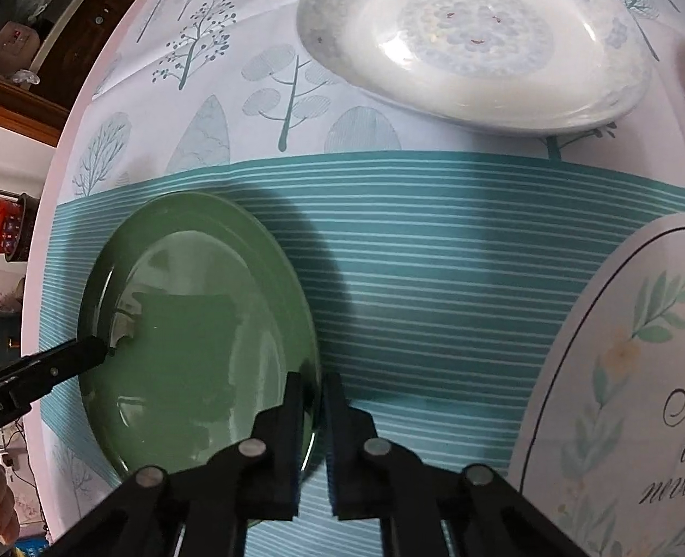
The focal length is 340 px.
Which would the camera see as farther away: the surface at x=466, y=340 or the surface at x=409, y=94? the surface at x=409, y=94
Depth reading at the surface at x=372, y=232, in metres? 0.135 m
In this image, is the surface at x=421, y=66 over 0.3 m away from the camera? no
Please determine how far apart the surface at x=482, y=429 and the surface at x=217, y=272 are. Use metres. 0.133 m
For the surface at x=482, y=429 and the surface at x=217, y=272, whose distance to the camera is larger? the surface at x=217, y=272
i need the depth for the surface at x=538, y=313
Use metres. 0.110 m
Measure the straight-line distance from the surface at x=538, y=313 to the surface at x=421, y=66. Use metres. 0.124 m
